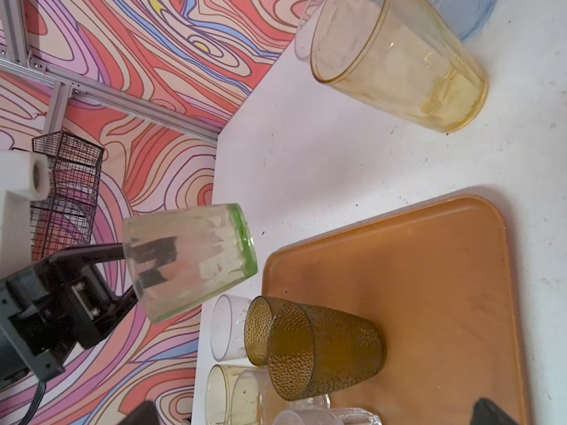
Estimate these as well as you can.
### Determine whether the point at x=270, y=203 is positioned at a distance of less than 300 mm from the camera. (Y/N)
N

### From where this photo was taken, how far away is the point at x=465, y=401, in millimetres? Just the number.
232

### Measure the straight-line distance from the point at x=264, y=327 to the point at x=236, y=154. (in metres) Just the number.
0.51

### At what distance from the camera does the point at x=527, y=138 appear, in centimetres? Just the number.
24

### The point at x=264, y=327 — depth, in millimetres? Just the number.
364

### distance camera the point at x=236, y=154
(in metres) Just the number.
0.80

